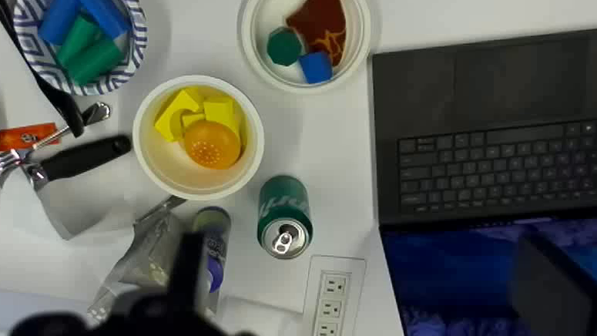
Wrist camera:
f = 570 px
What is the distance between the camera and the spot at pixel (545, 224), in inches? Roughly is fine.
30
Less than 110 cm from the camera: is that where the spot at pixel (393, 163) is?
Yes.
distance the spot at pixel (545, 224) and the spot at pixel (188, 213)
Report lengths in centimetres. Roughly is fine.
48
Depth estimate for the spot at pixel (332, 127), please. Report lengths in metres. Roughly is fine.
0.74
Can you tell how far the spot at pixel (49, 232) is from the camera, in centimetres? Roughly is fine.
75
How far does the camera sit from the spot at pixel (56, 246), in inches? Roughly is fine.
30
